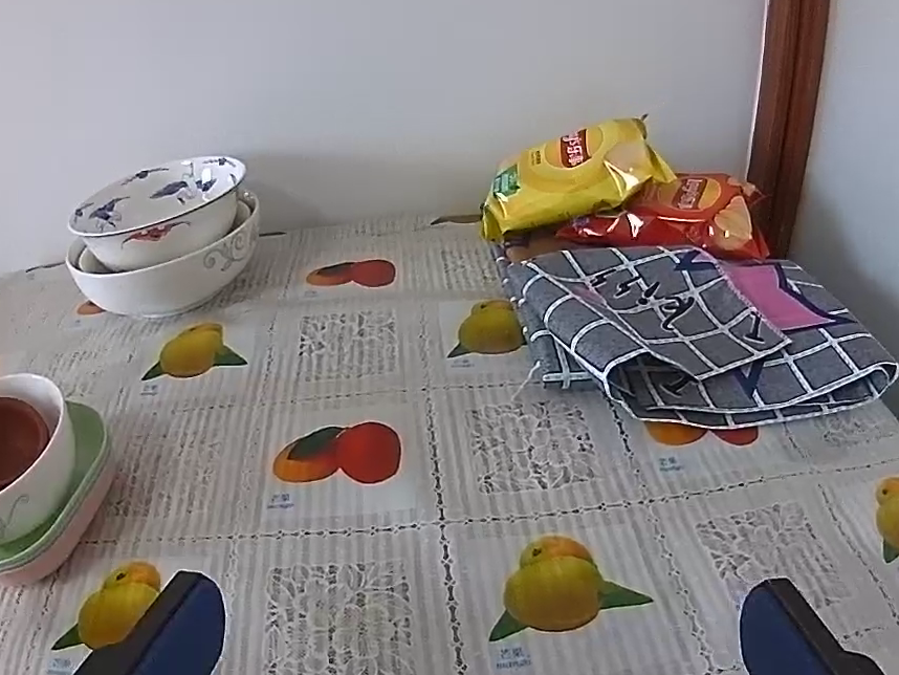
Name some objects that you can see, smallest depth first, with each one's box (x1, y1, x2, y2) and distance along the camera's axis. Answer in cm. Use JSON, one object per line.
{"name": "folded checkered cloth", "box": [498, 247, 899, 429], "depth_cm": 46.9}
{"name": "white bowl", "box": [66, 193, 259, 318], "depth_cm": 50.6}
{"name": "red chip bag", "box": [556, 174, 770, 259], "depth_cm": 55.7}
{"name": "yellow chip bag", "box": [481, 118, 675, 240], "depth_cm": 55.9}
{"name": "white bowl", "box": [68, 156, 246, 270], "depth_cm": 59.8}

